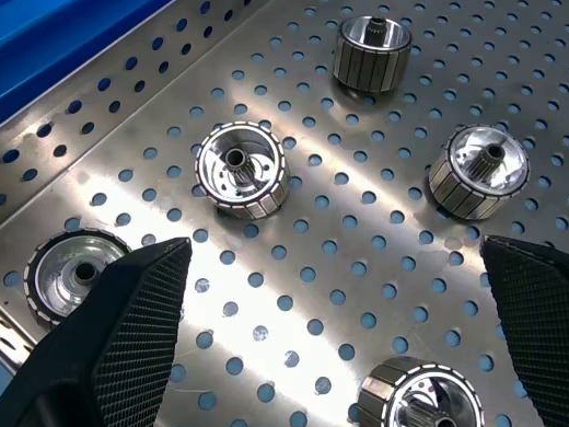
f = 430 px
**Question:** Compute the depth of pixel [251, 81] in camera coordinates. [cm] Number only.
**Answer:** 23.1

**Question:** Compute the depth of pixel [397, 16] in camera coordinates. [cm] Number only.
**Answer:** 26.0

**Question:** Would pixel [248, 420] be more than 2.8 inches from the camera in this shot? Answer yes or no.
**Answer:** yes

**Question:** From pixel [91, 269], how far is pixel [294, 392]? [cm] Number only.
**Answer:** 9.0

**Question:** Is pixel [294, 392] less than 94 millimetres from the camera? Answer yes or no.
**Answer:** no

